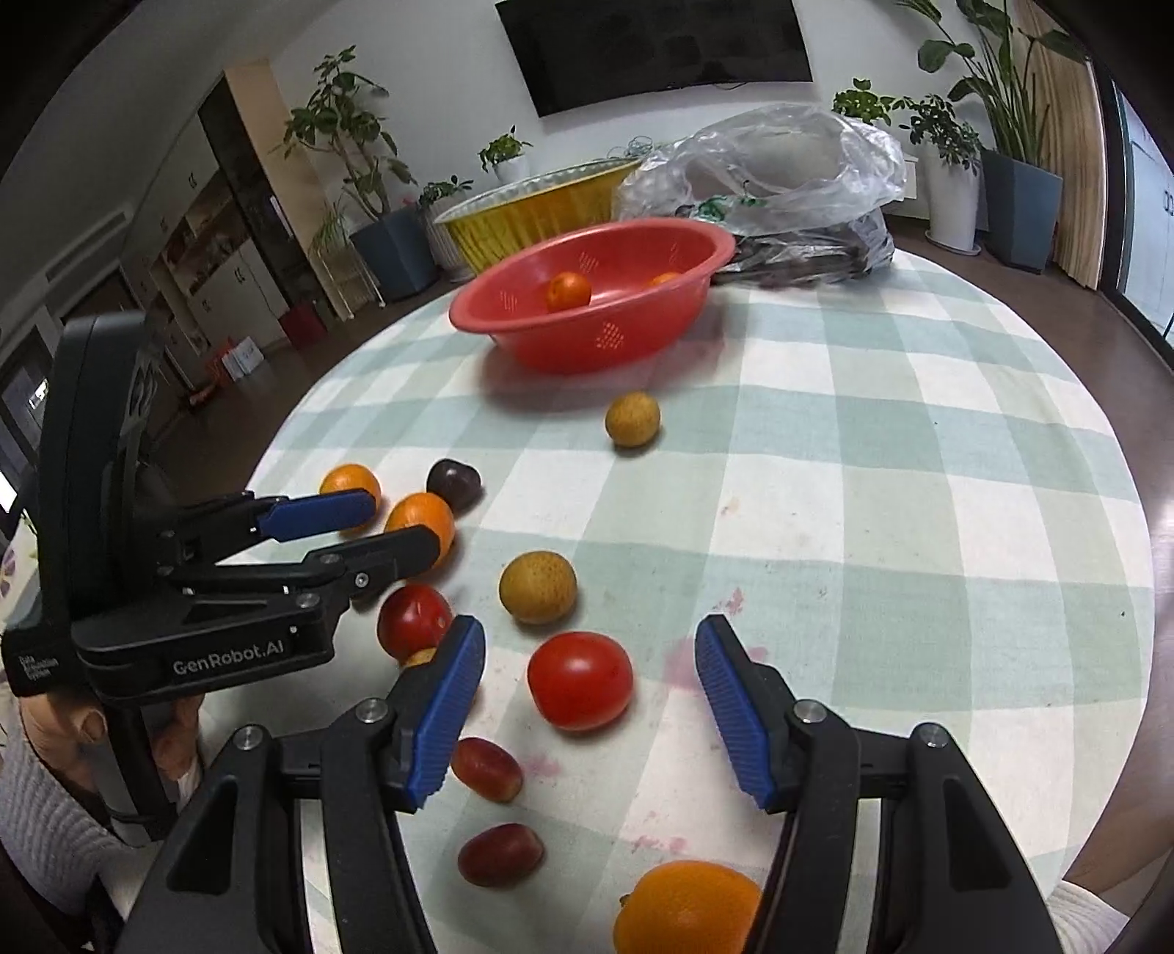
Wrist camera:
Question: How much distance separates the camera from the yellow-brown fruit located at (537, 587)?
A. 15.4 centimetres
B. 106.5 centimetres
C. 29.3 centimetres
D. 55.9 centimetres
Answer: A

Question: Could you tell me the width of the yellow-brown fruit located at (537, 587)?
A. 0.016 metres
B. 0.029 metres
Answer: B

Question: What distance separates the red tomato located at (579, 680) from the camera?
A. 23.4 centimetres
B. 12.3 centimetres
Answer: B

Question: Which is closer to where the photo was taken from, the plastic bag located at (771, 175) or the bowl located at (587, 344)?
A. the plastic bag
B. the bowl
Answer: B

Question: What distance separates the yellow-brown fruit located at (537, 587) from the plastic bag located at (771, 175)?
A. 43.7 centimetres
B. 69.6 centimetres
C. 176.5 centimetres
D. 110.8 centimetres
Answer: A

